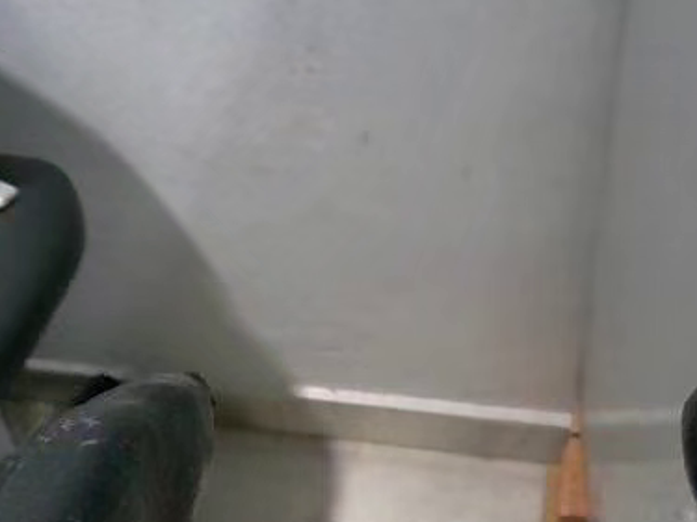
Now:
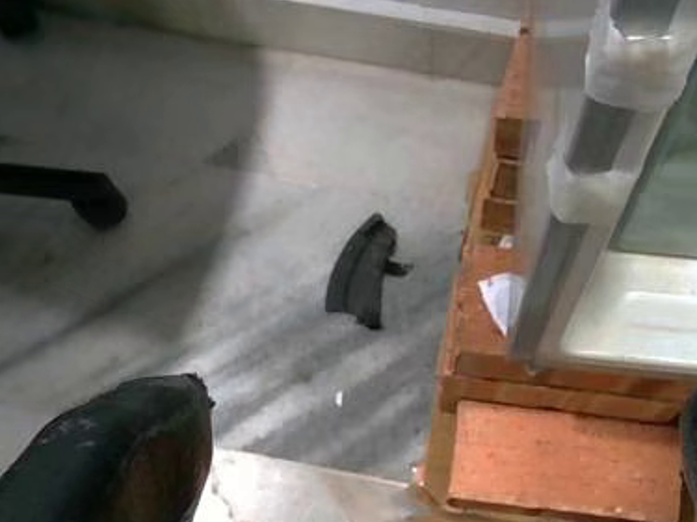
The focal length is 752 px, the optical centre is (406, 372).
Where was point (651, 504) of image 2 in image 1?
out of view
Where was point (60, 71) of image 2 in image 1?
hidden
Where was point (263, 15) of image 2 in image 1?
[335, 415]
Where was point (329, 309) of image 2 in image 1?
out of view
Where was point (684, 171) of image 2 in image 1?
out of view
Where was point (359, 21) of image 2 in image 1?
[421, 418]
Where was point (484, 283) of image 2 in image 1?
out of view
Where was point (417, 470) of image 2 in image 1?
out of view
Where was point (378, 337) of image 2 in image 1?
out of view
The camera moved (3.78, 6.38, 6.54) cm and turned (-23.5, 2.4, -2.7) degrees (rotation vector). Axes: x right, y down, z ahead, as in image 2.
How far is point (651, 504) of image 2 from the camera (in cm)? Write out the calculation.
Match in image 1: out of view, so can't triangulate
Estimated depth ≈ 63.4 cm
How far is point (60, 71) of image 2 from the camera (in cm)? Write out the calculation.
Match in image 1: hidden, so can't triangulate
Estimated depth ≈ 89.3 cm
